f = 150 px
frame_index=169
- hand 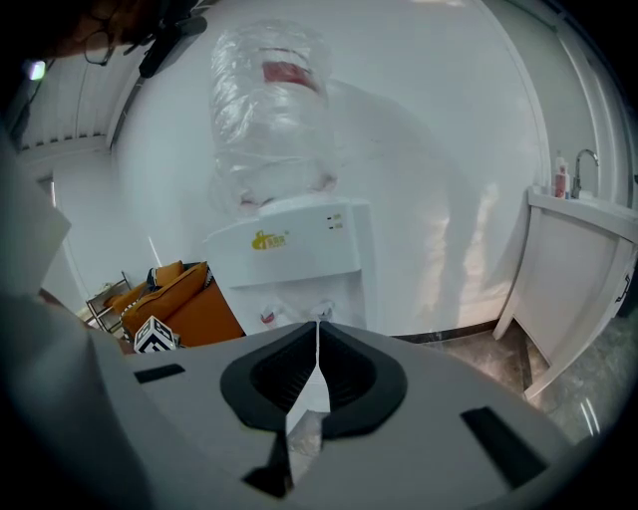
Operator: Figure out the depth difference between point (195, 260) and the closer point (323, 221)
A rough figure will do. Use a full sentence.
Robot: Point (195, 260) sits deeper in the scene than point (323, 221), by 66cm.
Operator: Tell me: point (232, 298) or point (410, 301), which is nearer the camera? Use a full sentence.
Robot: The nearer to the camera, of point (232, 298) and point (410, 301), is point (232, 298).
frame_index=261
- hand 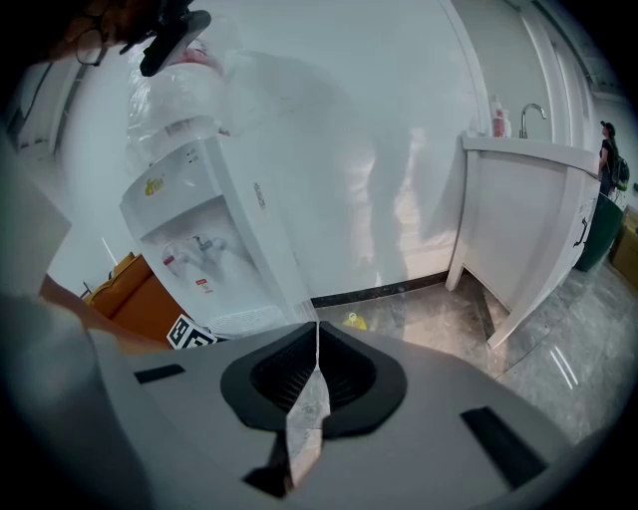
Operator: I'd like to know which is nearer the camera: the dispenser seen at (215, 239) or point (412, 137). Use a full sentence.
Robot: For the dispenser seen at (215, 239) versus point (412, 137), closer to the camera is the dispenser seen at (215, 239).
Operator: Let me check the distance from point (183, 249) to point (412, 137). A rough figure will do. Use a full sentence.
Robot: The distance separating point (183, 249) and point (412, 137) is roughly 74cm.
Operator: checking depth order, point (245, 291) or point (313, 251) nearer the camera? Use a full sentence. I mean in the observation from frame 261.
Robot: Between point (245, 291) and point (313, 251), the lens is nearest to point (245, 291).
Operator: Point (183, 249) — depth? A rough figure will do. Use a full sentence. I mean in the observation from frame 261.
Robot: Point (183, 249) sits 25cm from the camera.
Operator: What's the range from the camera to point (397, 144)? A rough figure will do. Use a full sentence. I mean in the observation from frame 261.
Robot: Judging by eye, point (397, 144) is 42cm from the camera.
